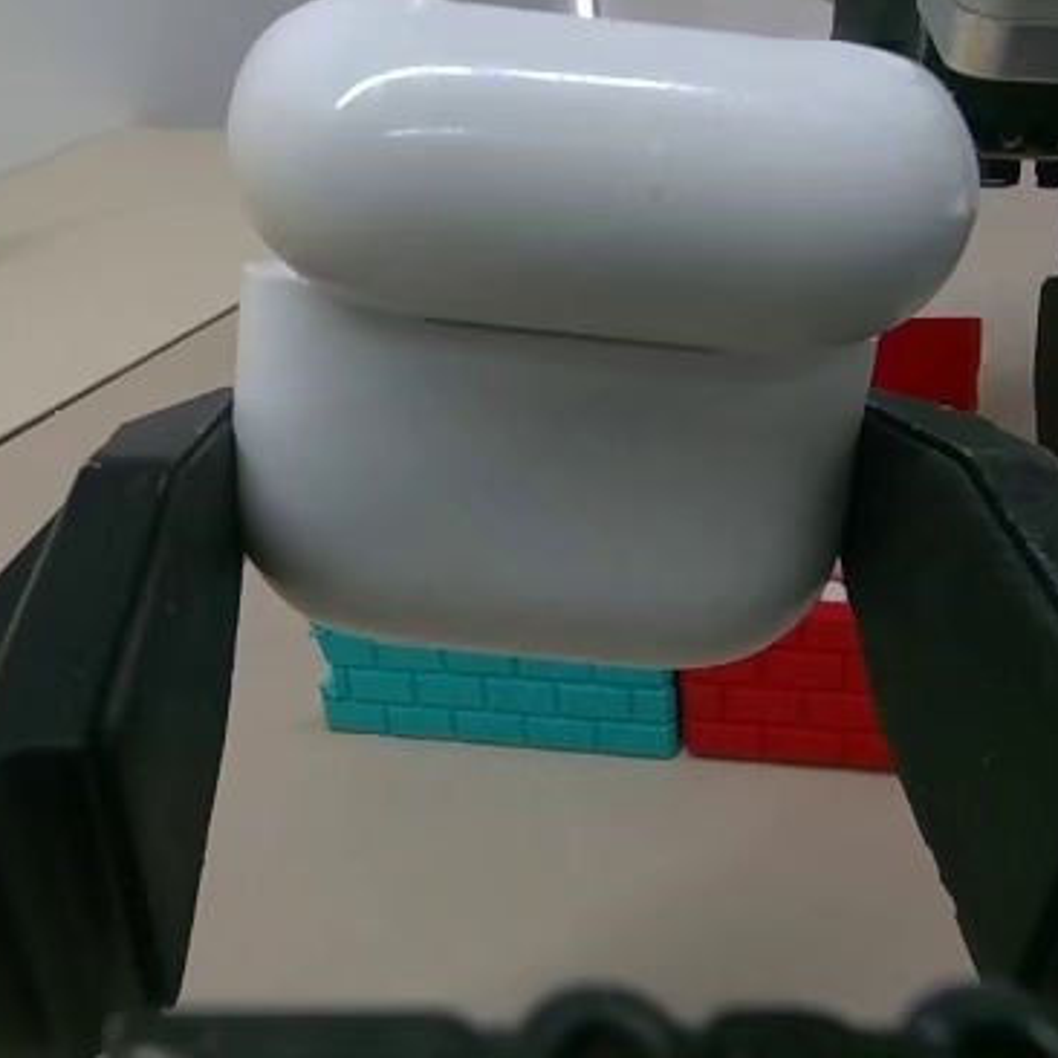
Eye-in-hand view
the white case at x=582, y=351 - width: 1.9 inches.
